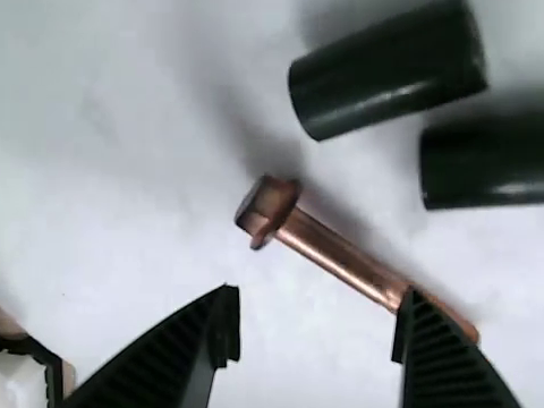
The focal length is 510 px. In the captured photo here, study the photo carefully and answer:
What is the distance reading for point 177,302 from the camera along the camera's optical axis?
0.178m

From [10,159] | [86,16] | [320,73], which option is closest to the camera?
[320,73]

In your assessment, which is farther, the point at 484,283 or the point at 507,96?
the point at 484,283

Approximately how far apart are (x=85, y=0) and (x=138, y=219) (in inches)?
2.54

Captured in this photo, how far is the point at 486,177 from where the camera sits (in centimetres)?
10.4

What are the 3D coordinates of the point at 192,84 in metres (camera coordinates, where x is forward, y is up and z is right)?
(0.128, 0.030, -0.020)

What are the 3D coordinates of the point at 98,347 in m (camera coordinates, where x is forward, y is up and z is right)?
(0.211, -0.060, -0.073)

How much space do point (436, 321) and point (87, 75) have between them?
0.107 metres

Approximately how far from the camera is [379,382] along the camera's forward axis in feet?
0.549

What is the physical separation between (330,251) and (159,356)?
5.3cm

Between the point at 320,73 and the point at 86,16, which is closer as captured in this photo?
the point at 320,73

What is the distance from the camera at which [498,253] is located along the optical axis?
0.418 ft

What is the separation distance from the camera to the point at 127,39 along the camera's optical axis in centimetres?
12.7

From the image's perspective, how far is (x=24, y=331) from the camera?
0.216m

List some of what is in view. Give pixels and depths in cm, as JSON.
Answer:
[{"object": "desk", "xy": [71, 129], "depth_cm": 14.9}]

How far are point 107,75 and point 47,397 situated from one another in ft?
0.506

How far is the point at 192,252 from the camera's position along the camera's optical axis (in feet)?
0.530

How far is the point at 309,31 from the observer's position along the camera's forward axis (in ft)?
0.367
